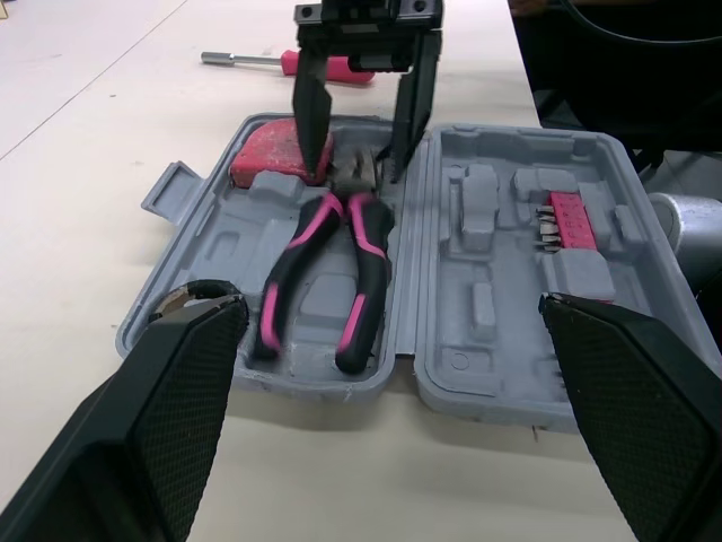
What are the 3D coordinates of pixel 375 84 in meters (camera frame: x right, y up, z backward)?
(0.017, 0.164, -0.383)

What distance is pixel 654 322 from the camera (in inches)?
2.87

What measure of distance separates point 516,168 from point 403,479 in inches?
7.96

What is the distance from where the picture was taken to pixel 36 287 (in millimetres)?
239

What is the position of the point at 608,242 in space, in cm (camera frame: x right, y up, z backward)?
(13.0, 1.6, -22.4)

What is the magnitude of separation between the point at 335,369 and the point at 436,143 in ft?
0.539

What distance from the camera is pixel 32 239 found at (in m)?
0.266

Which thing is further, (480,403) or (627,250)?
(627,250)

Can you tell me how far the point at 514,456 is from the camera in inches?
6.65

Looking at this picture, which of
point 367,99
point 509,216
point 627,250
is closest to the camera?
point 627,250

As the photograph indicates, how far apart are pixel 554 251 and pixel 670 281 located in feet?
0.171

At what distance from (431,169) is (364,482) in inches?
6.94

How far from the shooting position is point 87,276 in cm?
24.3

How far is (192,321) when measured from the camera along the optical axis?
0.076 meters

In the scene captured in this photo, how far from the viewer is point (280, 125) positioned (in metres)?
0.293

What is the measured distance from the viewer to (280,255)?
0.216 metres

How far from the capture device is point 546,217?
23.8 cm

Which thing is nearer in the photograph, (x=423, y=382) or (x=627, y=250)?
(x=423, y=382)

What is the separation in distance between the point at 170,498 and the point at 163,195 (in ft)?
0.662

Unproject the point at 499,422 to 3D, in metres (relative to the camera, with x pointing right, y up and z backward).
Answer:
(0.058, -0.061, -0.178)

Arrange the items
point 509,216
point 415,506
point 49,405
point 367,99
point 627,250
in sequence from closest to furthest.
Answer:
point 415,506, point 49,405, point 627,250, point 509,216, point 367,99

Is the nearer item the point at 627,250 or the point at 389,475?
the point at 389,475

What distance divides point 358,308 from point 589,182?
0.178m
